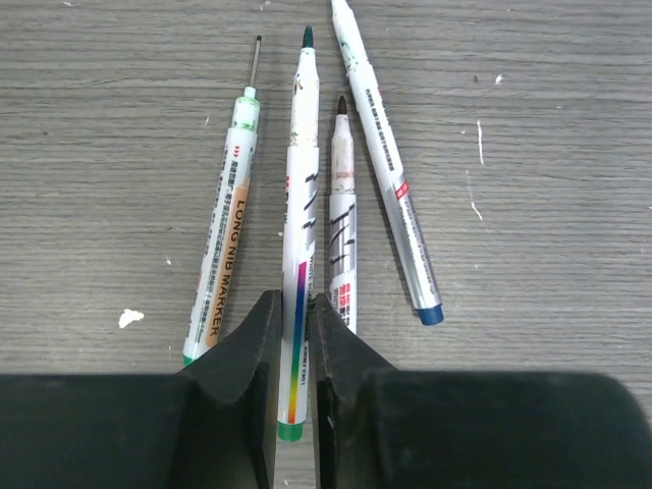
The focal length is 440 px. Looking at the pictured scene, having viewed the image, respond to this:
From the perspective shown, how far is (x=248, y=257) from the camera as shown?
0.170 m

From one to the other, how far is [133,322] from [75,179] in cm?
5.9

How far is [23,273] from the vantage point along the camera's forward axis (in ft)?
0.533

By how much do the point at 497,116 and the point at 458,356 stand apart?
96mm

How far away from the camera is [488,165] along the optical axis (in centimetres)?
17.5

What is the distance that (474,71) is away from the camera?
6.78 inches

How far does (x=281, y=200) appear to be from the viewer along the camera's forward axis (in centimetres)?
16.9

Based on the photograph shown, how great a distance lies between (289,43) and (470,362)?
14.4 centimetres

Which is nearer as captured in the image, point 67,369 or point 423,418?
point 423,418

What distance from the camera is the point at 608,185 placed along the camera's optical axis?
0.592 ft

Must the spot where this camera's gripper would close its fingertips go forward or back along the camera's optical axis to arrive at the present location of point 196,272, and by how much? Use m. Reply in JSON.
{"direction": "forward", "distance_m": 0.020}

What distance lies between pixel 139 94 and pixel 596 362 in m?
0.211

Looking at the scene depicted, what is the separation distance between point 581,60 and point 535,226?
0.217 feet

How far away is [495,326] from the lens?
0.181 m

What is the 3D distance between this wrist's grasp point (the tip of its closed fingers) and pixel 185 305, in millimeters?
48

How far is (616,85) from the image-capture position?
177 millimetres

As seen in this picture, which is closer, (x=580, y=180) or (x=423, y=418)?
(x=423, y=418)

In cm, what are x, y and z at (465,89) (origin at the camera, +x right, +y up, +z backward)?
(5.3, 6.0, -17.2)

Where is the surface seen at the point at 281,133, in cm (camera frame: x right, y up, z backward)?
(-1.7, 4.2, -16.7)

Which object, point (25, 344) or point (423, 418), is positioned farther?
point (25, 344)

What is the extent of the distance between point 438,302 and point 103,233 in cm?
13.0

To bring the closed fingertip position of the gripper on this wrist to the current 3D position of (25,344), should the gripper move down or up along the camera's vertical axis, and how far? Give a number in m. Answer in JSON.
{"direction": "down", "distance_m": 0.019}

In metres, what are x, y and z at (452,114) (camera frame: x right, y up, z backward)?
(0.049, 0.050, -0.173)

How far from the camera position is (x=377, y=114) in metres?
0.161

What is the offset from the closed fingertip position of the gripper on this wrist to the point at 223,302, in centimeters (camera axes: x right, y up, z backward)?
(-2.7, -0.2, -1.4)
